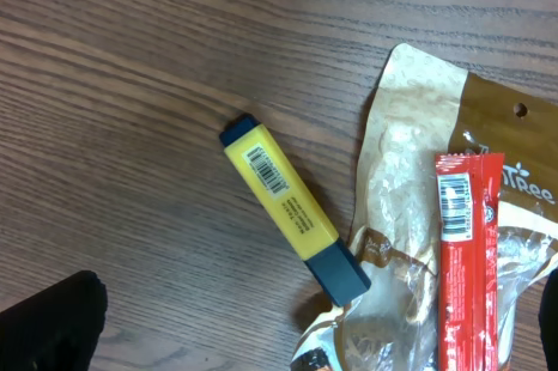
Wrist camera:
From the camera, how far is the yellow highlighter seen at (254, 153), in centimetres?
Its depth is about 20.4 centimetres.

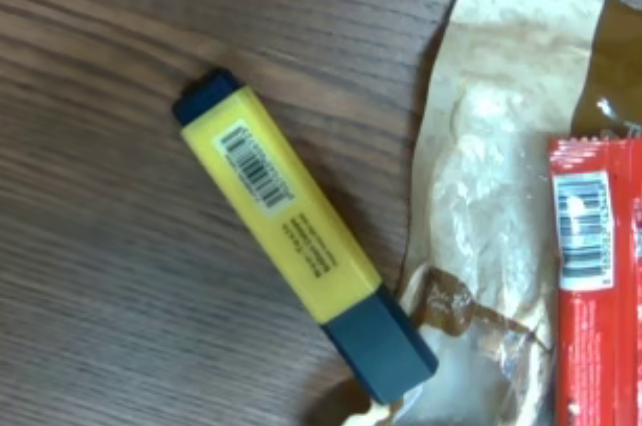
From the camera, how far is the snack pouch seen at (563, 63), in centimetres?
Its depth is about 20.6 centimetres.

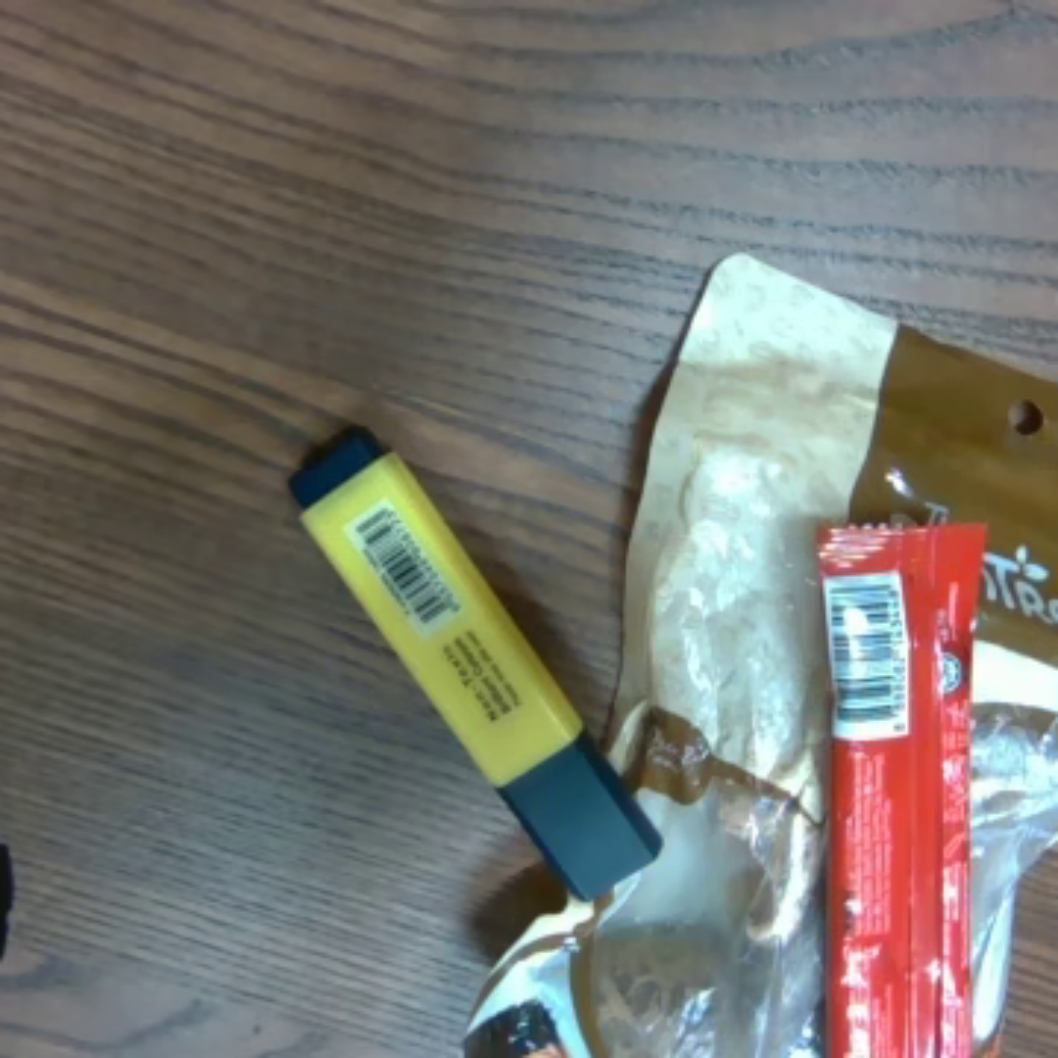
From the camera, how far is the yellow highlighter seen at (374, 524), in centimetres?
Its depth is about 20.4 centimetres.

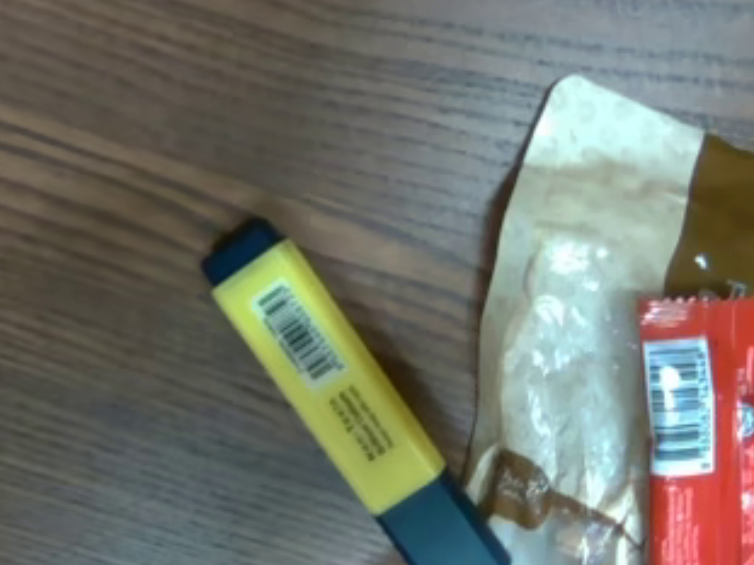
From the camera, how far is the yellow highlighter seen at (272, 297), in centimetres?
Its depth is about 20.6 centimetres.

